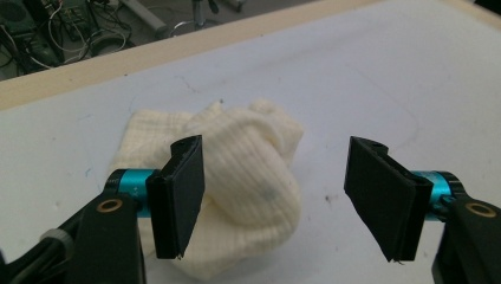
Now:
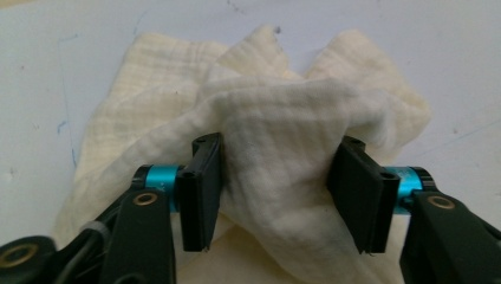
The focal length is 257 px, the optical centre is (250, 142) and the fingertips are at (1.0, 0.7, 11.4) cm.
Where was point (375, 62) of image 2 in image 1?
[271, 109]
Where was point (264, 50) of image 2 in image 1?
[214, 114]
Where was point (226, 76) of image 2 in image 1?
[195, 124]
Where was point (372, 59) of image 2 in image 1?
[270, 109]
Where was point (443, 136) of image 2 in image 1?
[320, 150]
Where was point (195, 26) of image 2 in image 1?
[170, 103]
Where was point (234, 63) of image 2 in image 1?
[199, 120]
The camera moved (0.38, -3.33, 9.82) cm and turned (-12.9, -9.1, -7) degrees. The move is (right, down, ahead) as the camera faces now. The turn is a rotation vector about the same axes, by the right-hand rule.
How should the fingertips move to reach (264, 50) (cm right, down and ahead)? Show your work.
In image 1: (214, 114)
Lens distortion: small
With the camera's turn undone = (214, 114) rotated by (12.9, 9.1, 7) degrees = (262, 52)
Parallax in x = 262 - 264 = -2 px, too small to triangulate
Depth ~ 15.1 cm
Right of the camera = (x - centre x) * depth / focal length = (264 - 250) * 15.1 / 257 = 0.8 cm
Down from the camera = (y - centre y) * depth / focal length = (50 - 142) * 15.1 / 257 = -5.4 cm
Offset = (right, down, depth) - fingertips = (0.8, -5.4, 15.1) - (1.0, 0.7, 11.4) = (-0.2, -6.1, 3.7) cm
If I closed now, would that point be between the fingertips? no
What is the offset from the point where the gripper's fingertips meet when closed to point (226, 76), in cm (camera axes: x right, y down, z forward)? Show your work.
In image 1: (195, 124)
Lens distortion: small
With the camera's turn undone = (195, 124) rotated by (12.9, 9.1, 7) degrees = (241, 61)
Parallax in x = 241 - 226 = 15 px
Pixels from centre = 241 - 250 = -9 px
Depth = (focal length * move right - pixels from centre * move ahead) / parallax = (257 * 0.38 - (-9) * 9.82) / 15 = (97.66 - (-88.38)) / 15 = 186.04 / 15 = 12.4 cm
Right of the camera = (x - centre x) * depth / focal length = (226 - 250) * 12.4 / 257 = -1.2 cm
Down from the camera = (y - centre y) * depth / focal length = (76 - 142) * 12.4 / 257 = -3.2 cm
Offset = (right, down, depth) - fingertips = (-1.2, -3.2, 12.4) - (1.0, 0.7, 11.4) = (-2.2, -3.9, 1.0) cm
If I closed now, would that point be between the fingertips? no
